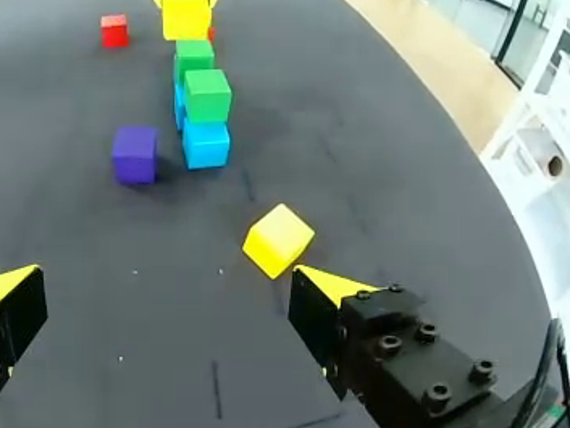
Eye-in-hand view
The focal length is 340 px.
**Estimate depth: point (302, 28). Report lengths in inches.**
17.6 inches.

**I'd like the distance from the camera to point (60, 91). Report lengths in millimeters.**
265 millimeters.

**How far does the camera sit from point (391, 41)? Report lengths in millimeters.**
2357 millimeters.

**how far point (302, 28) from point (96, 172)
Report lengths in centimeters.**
36.7 centimeters.

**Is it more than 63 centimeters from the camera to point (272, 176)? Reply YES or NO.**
NO.

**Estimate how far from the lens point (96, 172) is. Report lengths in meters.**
0.230 meters.

